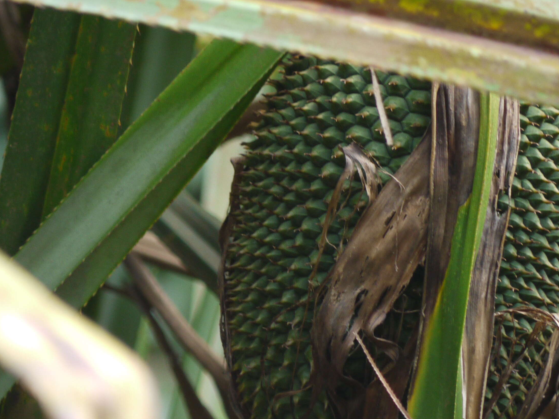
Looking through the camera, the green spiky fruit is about 0.451 m away.
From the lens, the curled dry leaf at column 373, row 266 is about 0.423 m away.
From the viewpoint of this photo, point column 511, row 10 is 0.314 m away.
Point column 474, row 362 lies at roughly 0.403 m from the camera.
